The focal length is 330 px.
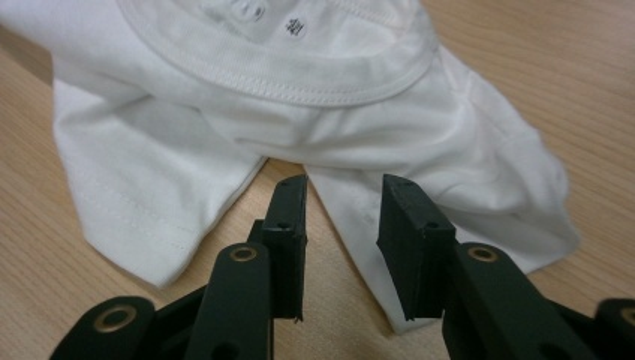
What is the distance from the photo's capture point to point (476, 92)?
14.5 centimetres

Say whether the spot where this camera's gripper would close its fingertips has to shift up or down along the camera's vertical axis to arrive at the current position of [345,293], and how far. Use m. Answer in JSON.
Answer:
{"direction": "down", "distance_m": 0.032}

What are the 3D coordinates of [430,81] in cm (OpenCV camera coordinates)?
(4.5, -3.9, 12.9)

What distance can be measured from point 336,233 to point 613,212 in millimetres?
118

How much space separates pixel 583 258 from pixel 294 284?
118 millimetres

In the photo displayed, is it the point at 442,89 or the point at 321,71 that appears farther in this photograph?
the point at 442,89

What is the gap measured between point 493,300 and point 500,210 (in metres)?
0.059

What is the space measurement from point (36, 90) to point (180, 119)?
0.278ft

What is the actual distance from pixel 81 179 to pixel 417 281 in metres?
0.111

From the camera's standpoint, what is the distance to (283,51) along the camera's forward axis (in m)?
0.111

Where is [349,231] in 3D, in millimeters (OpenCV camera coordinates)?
(11, 17, 109)

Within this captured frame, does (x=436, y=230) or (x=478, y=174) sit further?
(x=478, y=174)

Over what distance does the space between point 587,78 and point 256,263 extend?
7.67 inches

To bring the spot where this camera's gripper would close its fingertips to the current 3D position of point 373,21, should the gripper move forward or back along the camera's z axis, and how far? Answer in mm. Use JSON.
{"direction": "forward", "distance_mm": 20}

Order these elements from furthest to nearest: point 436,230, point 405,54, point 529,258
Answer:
1. point 405,54
2. point 529,258
3. point 436,230

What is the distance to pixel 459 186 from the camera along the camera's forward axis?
0.113 m

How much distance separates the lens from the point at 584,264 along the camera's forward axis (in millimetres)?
122

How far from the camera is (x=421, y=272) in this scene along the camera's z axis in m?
0.072

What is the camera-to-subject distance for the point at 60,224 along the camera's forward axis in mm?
124

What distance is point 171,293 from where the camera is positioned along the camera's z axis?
0.319ft

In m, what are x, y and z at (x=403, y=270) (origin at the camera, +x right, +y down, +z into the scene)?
(0.022, 0.022, 0.081)

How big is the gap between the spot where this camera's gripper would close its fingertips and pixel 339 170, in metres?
0.017

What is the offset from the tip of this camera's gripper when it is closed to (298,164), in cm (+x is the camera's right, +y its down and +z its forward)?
(-1.6, -1.5, 1.8)

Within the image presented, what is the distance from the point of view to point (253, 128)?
11.7cm

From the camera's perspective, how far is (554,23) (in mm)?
185

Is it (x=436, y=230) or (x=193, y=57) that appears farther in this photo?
(x=193, y=57)

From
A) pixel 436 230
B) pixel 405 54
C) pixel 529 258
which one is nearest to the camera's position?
pixel 436 230
